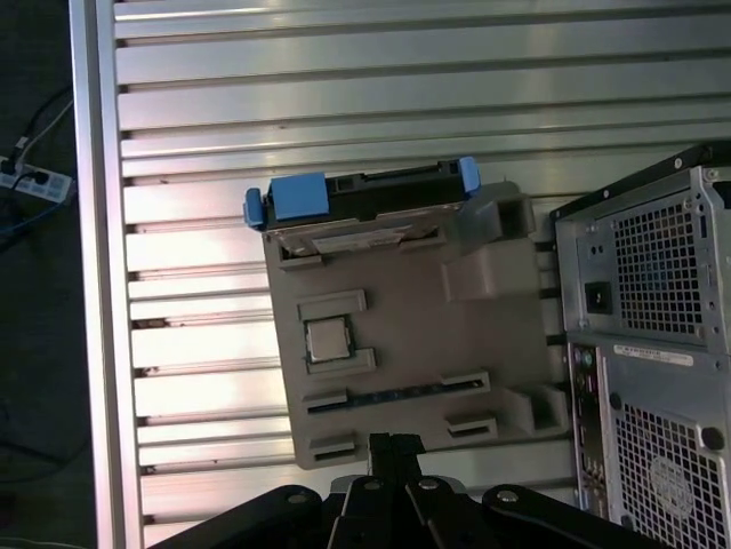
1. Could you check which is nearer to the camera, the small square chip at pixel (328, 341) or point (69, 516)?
The small square chip at pixel (328, 341)
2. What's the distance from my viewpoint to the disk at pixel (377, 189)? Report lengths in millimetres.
Around 225 millimetres
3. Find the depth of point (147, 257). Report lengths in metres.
Around 0.374 metres
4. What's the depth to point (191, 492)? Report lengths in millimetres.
Around 368 millimetres
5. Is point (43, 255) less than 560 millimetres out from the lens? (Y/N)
N
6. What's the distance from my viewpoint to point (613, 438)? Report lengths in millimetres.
Around 310 millimetres
